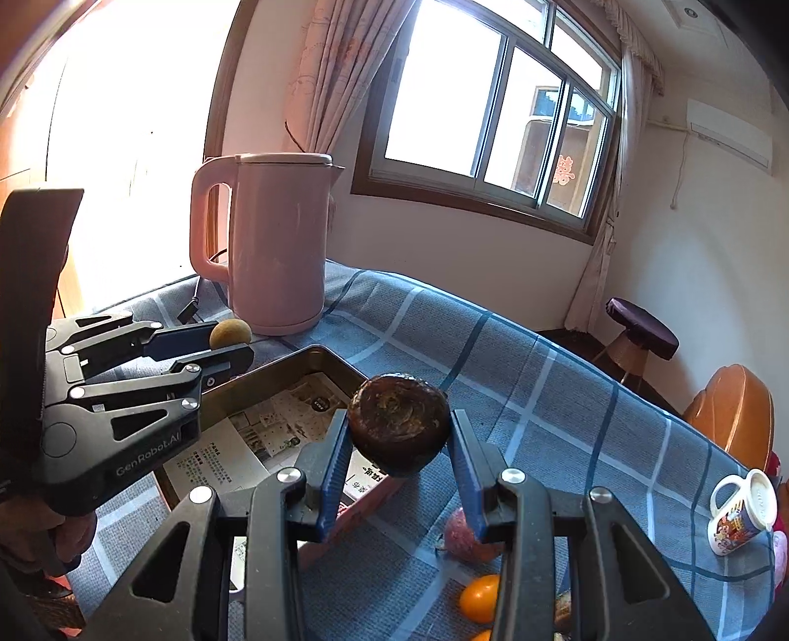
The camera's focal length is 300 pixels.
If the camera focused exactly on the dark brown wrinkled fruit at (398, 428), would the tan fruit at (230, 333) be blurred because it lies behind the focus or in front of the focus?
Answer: Behind the focus.
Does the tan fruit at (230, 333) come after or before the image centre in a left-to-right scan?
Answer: Before.
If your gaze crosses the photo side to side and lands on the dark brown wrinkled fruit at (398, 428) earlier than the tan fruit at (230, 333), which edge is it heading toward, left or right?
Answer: Left.
